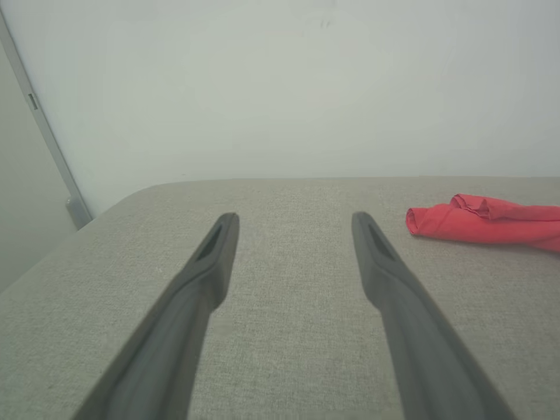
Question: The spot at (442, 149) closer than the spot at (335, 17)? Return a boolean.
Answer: false

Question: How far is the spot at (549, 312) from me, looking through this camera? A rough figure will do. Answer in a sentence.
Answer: The estimated depth of the spot at (549, 312) from the camera is 21 cm.

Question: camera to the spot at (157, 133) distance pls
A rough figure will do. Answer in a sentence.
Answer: In this image, the depth of the spot at (157, 133) is roughly 72 cm.

